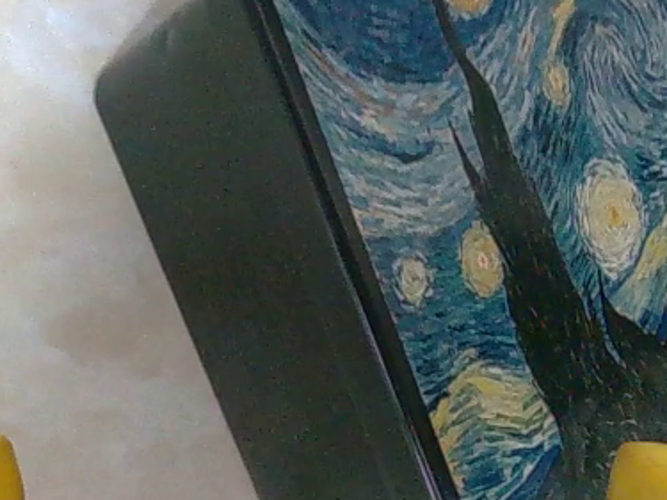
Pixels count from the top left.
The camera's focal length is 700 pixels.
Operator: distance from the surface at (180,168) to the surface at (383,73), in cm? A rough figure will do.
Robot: 5 centimetres
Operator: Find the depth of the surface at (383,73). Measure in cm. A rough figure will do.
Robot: 14 centimetres
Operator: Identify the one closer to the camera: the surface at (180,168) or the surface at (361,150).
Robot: the surface at (361,150)
